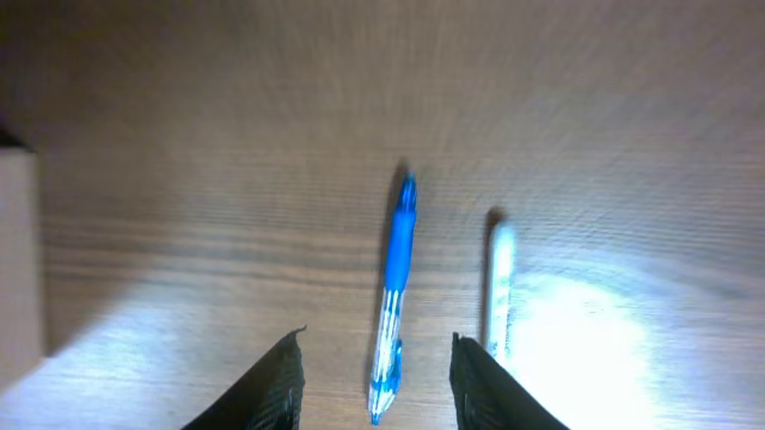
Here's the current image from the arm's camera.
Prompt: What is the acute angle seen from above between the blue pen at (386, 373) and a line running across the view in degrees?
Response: 84 deg.

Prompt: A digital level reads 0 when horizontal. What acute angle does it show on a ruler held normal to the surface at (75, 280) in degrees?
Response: 90 deg.

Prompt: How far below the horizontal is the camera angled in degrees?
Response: 73 deg.

